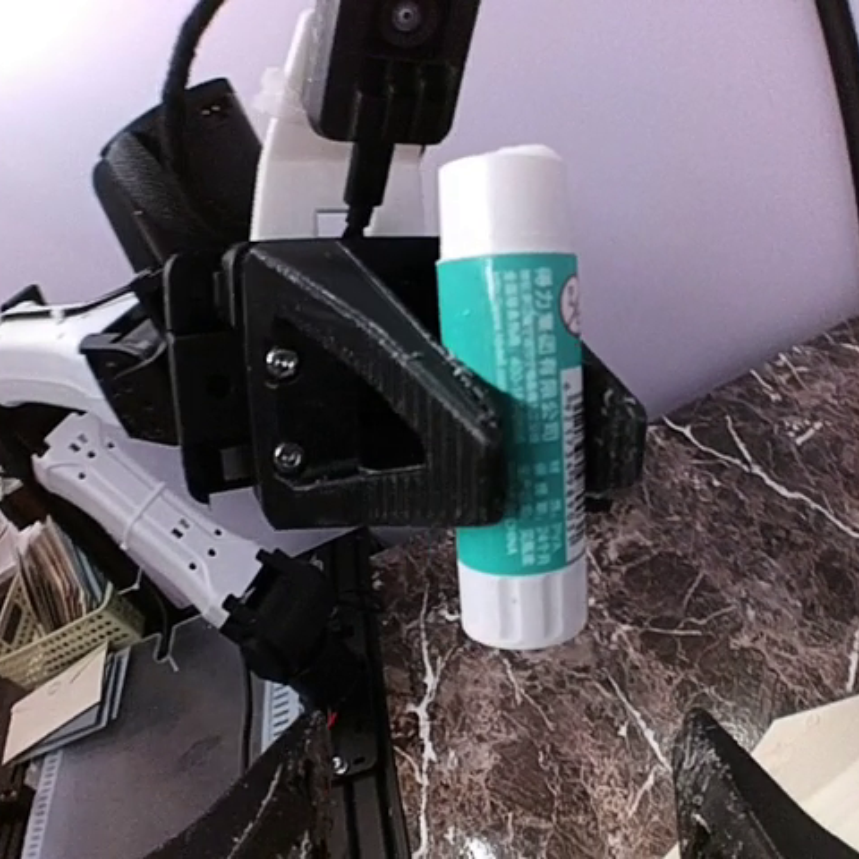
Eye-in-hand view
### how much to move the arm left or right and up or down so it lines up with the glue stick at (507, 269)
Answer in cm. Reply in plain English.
To aim the arm at the glue stick at (507, 269), jog it 0.0cm to the right and 7.1cm up.

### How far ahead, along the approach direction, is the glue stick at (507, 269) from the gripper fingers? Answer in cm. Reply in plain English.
Along the tool axis, the glue stick at (507, 269) sits beyond the tool tip by 2.8cm.

